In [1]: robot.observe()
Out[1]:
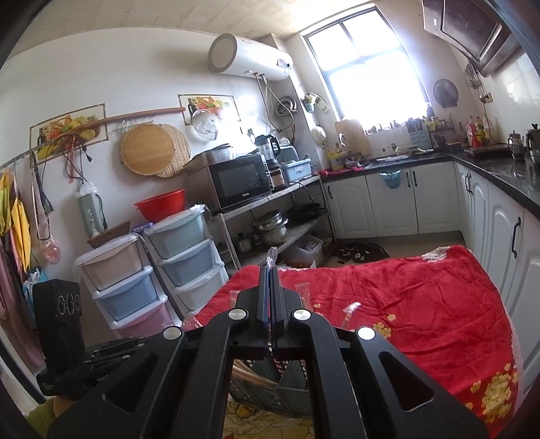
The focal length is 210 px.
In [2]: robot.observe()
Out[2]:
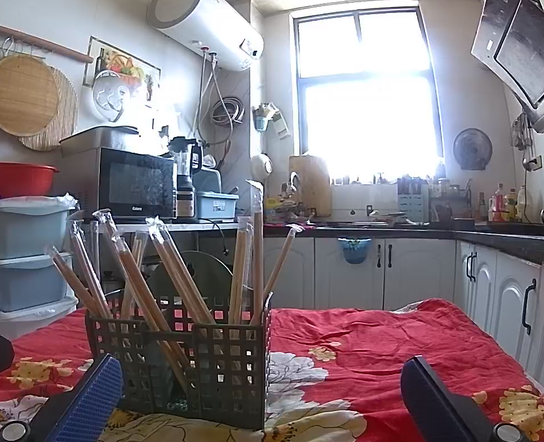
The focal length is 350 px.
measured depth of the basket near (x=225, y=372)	0.3m
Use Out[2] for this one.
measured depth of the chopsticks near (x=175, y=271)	0.3m
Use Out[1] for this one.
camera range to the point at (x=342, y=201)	1.9m
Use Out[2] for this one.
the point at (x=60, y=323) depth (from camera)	0.6m
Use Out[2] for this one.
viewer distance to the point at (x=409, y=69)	2.5m
